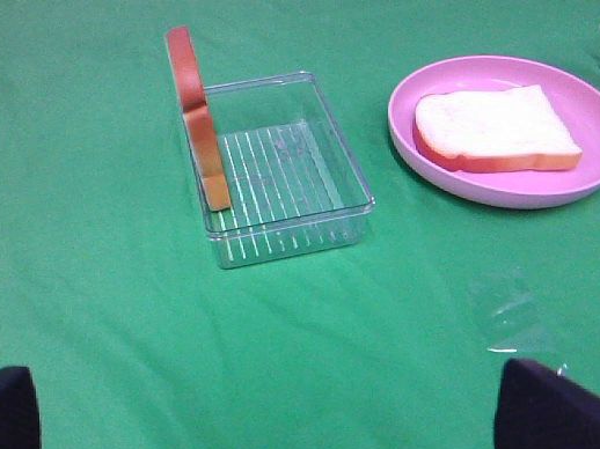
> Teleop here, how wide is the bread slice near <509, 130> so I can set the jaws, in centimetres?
13.4 cm.
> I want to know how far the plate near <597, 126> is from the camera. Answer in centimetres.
54.1 cm.
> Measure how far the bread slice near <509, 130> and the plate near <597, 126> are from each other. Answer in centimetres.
9.3 cm.
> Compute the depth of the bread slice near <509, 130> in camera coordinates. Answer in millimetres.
520 mm.
